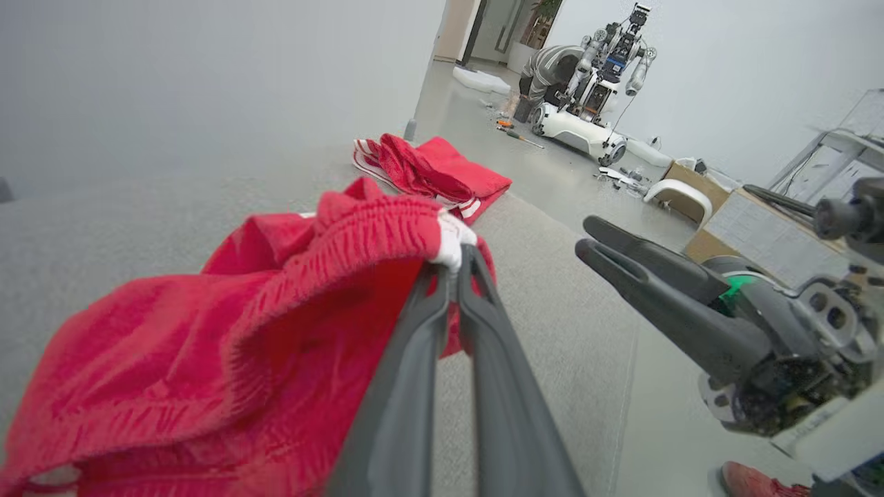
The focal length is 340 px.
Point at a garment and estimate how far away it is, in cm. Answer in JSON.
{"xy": [428, 171], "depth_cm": 41.6}
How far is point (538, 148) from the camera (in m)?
2.252
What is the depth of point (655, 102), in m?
2.719
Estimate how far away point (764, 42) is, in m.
2.201
